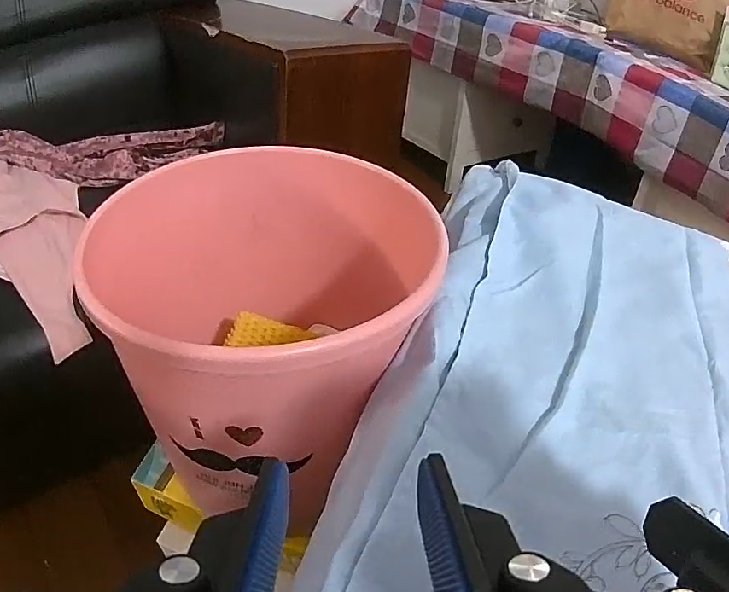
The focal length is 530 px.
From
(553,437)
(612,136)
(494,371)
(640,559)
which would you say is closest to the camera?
(640,559)

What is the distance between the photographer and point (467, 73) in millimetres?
1201

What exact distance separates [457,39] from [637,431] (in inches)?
46.20

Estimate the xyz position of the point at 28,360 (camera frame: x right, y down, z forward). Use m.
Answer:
(-0.359, 0.062, 0.477)

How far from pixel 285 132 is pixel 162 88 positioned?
437mm

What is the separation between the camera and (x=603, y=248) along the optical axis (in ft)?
1.25

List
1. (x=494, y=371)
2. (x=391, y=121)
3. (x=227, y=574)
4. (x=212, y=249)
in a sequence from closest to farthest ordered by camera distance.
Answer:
(x=227, y=574)
(x=494, y=371)
(x=212, y=249)
(x=391, y=121)

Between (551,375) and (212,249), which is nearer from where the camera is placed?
(551,375)

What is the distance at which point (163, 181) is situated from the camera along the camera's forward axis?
1.175 feet

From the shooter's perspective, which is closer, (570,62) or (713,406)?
(713,406)

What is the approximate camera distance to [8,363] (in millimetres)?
466

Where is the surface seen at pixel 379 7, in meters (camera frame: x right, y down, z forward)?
(0.045, -0.824, 1.337)

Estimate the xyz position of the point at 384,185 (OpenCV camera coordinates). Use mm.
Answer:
(14, -79, 369)

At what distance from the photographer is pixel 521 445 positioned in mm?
240

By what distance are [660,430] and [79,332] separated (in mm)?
530

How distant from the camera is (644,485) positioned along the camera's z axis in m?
0.23

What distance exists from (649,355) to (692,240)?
17.1 cm

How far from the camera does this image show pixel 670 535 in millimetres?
116

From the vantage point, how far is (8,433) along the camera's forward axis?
519 millimetres

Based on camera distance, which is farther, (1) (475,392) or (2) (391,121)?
(2) (391,121)

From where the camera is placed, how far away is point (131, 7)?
0.81 meters

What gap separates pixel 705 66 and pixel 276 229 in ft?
3.99

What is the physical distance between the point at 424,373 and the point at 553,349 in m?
0.09
